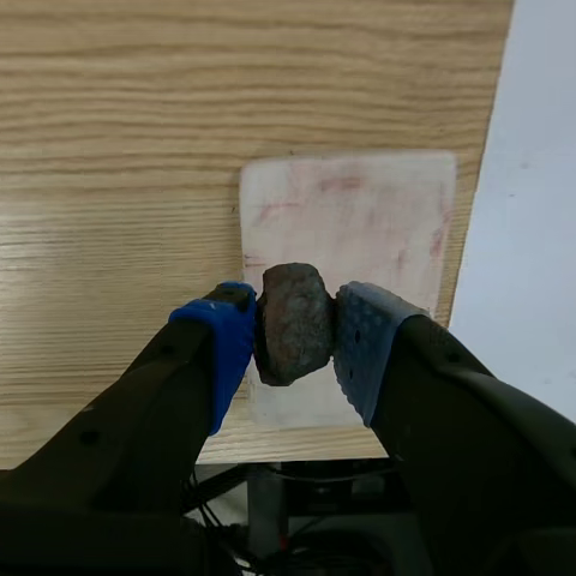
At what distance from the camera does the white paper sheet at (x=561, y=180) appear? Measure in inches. 5.8 inches
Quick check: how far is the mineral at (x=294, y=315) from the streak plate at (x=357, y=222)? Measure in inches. 1.4 inches
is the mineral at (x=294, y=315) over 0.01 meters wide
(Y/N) Y
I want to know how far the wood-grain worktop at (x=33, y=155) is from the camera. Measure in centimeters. 13.9 centimeters
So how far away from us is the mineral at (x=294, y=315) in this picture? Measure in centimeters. 12.6 centimeters
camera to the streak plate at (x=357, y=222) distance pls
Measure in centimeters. 13.9 centimeters
